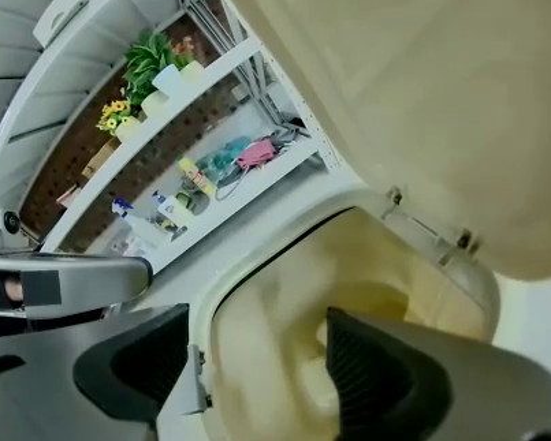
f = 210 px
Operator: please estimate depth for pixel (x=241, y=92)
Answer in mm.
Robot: 1142
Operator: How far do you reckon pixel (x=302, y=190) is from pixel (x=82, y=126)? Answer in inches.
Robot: 54.7
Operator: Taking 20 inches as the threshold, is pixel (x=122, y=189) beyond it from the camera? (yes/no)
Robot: yes
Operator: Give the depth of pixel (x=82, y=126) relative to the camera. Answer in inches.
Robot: 35.1
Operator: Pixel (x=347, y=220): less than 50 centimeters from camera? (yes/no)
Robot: yes
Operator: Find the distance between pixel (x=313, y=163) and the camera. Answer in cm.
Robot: 98.8
